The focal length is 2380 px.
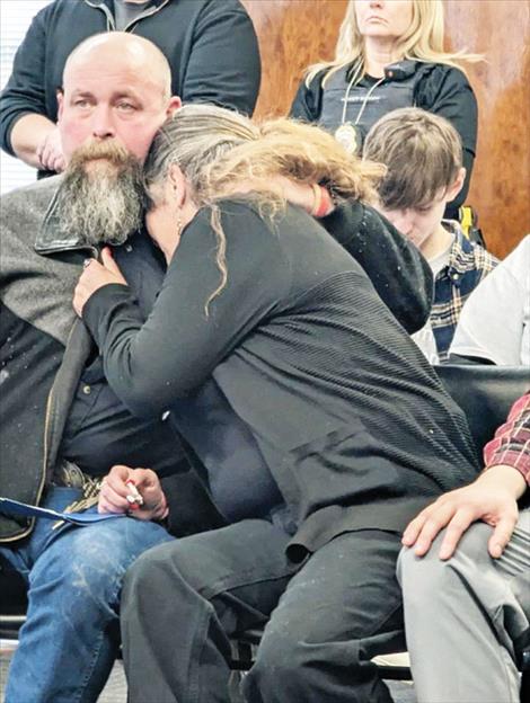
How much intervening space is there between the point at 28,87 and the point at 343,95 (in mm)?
1634

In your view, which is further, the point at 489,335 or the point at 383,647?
the point at 489,335

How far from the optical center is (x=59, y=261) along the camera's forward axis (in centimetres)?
442

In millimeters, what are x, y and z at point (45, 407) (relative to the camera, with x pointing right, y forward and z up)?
(-395, 4290, -100)

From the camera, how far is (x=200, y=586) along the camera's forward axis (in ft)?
11.9

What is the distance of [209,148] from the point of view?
421 centimetres

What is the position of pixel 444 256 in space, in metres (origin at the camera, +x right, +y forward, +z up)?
(0.45, 5.93, 0.24)

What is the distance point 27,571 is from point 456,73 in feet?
11.4

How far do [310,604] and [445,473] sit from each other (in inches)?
18.6

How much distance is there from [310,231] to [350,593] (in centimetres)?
75

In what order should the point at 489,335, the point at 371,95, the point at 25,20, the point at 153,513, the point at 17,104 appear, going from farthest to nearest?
the point at 25,20 > the point at 371,95 > the point at 17,104 > the point at 489,335 > the point at 153,513

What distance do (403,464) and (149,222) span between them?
90cm

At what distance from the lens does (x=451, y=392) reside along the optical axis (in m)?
4.29

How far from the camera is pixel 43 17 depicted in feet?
20.5

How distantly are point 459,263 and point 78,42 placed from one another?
3.67ft

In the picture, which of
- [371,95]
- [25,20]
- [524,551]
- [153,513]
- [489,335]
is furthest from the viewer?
[25,20]

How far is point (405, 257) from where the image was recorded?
443 cm

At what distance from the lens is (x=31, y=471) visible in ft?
13.9

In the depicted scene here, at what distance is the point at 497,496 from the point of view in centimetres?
346

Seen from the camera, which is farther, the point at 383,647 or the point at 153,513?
the point at 153,513

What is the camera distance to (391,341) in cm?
390

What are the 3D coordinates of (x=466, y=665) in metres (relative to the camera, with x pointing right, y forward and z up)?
(0.27, 3.18, -0.42)

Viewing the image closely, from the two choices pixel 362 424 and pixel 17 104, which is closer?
pixel 362 424
